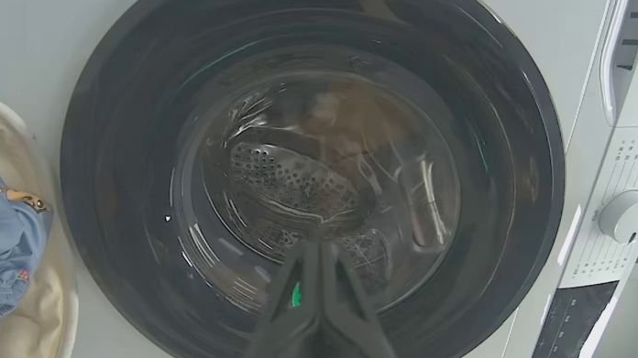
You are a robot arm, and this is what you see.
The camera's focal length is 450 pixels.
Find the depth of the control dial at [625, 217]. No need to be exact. 18 inches
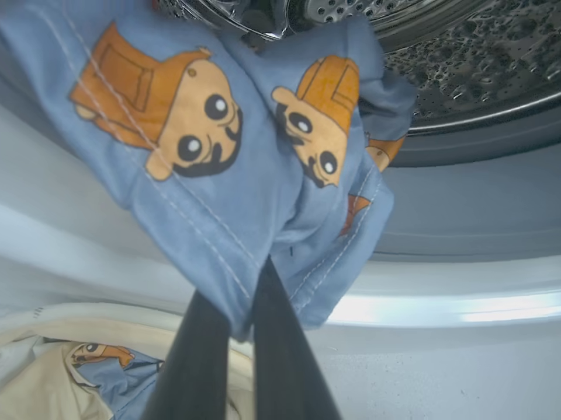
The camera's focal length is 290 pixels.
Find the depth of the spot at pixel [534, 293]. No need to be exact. 8 inches
